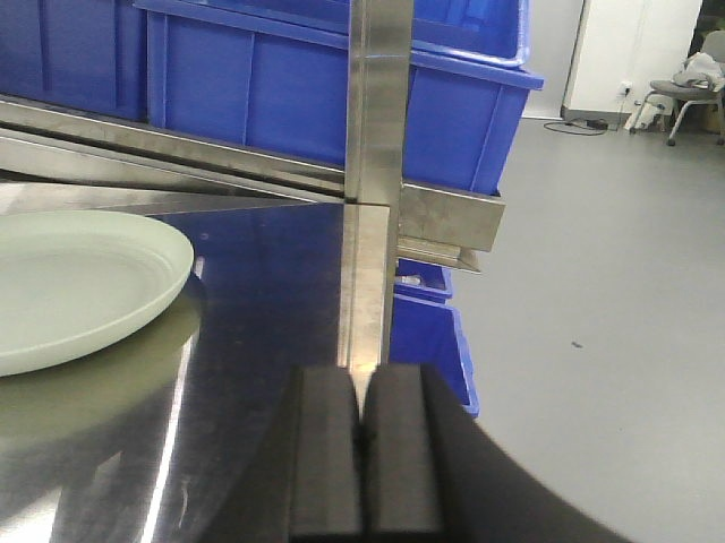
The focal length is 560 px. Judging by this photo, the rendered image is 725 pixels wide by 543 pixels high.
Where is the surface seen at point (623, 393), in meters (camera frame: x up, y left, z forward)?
(-0.367, -0.683, 1.475)

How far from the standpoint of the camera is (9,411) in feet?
1.008

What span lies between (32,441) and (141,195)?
376 millimetres

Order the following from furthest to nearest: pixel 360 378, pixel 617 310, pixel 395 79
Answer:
pixel 617 310, pixel 395 79, pixel 360 378

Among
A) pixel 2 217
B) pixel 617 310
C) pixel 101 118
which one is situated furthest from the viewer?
pixel 617 310

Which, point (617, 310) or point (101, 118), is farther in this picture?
point (617, 310)

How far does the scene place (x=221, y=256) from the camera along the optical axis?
0.490 m

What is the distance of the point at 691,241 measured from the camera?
2.284 meters

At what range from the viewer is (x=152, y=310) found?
0.360 m

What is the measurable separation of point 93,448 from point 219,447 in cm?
6.2

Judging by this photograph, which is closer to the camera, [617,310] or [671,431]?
[671,431]

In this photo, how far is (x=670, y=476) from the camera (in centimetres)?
123.5

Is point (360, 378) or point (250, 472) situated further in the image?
point (360, 378)

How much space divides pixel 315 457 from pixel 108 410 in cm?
26.9

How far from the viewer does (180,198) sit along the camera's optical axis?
0.610m

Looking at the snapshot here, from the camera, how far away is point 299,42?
62.9cm

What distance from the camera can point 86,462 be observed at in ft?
0.909

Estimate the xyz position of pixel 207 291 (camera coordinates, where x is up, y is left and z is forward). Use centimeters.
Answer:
(-3.0, 11.9, 43.4)

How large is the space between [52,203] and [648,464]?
1.293m

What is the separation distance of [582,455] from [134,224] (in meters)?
1.175

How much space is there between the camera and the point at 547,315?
179.4cm

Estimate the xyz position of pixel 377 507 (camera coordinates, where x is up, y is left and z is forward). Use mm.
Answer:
(-36, -2, 79)

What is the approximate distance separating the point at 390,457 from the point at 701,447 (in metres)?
1.510
